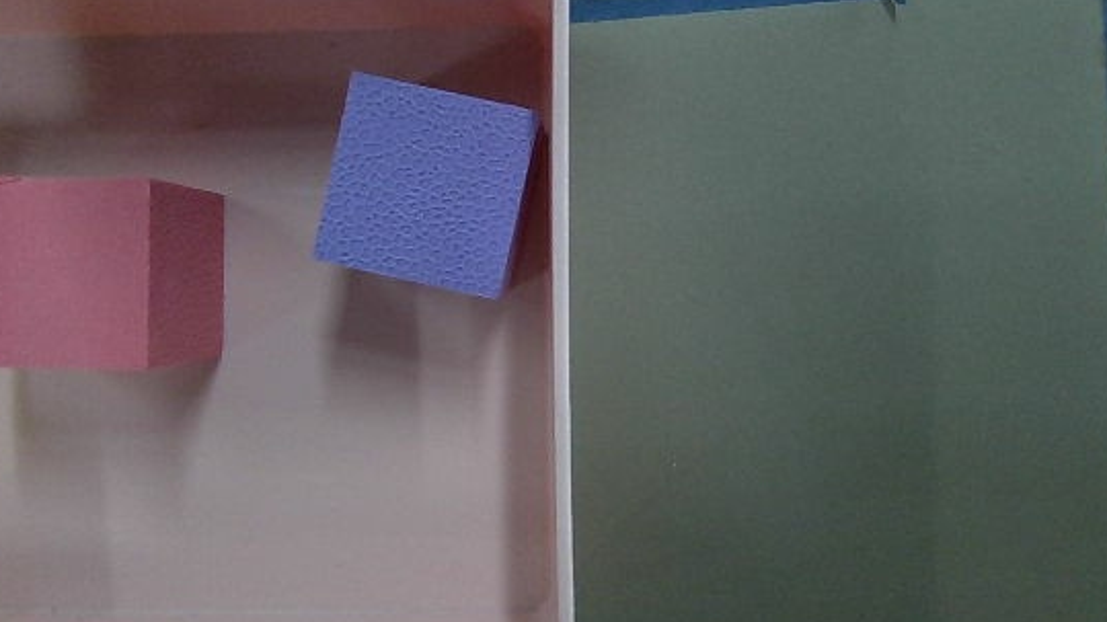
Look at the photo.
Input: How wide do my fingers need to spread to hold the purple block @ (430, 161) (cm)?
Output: I'd put it at 6.0 centimetres.
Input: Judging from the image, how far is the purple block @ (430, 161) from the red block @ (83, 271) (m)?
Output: Around 0.115 metres, point to point.
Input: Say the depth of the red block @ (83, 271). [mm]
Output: Depth: 300 millimetres.
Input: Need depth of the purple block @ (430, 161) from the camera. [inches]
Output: Around 11.8 inches.
